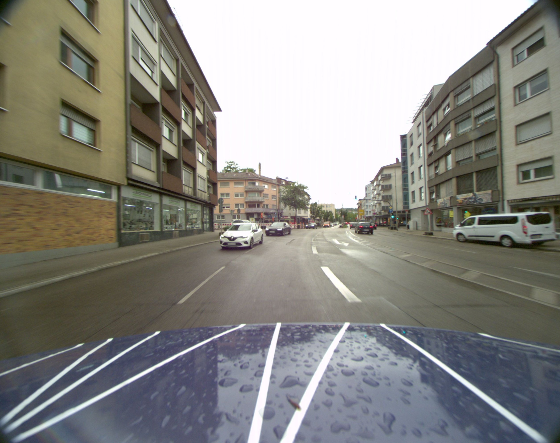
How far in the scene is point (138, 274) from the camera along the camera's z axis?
6.42 meters

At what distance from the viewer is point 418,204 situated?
1190 inches

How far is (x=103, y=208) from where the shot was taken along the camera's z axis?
9909 mm

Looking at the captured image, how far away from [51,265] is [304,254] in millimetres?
9862

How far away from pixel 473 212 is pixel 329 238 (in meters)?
15.7

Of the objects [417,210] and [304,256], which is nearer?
[304,256]

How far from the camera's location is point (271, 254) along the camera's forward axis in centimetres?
988

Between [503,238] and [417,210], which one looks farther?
[417,210]

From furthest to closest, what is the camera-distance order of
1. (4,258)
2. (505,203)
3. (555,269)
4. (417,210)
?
(417,210)
(505,203)
(555,269)
(4,258)

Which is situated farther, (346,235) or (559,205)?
(346,235)

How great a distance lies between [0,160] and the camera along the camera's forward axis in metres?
6.18

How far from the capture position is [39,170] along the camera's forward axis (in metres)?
7.25

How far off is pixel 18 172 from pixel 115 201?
3.56 metres

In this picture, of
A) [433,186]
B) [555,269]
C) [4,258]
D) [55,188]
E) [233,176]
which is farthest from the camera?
[233,176]

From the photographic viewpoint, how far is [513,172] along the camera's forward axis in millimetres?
15260

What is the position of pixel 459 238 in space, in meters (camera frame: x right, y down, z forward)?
(13.61, 1.32, 15.39)

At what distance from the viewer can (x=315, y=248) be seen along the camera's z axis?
39.1ft

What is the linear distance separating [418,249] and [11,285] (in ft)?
51.9

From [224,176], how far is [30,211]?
4760 centimetres

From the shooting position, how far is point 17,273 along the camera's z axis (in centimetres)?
627

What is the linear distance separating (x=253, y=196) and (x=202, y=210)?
27.8 metres

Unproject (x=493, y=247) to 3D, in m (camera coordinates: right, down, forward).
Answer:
(13.29, 1.61, 12.63)

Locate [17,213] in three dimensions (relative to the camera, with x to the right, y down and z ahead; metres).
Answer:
(-8.67, -0.25, 6.63)
